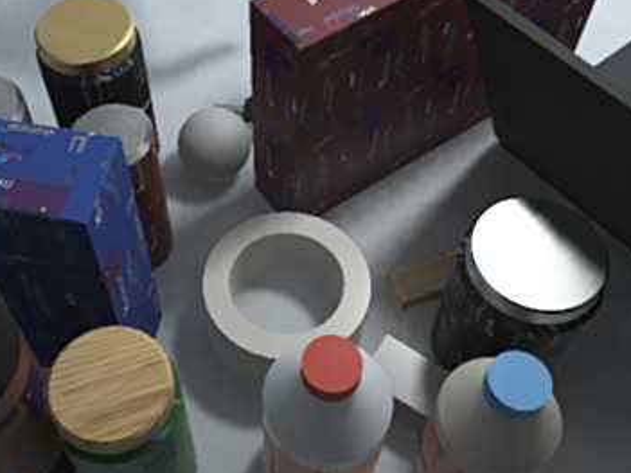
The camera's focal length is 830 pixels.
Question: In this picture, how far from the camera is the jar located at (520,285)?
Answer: Somewhere near 462 mm.

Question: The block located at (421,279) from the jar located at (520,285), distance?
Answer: About 132 mm, straight-line.

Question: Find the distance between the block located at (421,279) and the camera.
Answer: Around 589 mm.

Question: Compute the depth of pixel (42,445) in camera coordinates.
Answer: Its depth is about 454 mm.

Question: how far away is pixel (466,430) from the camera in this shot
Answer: Close to 432 mm.

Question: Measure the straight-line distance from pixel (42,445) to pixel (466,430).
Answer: About 228 mm, straight-line.

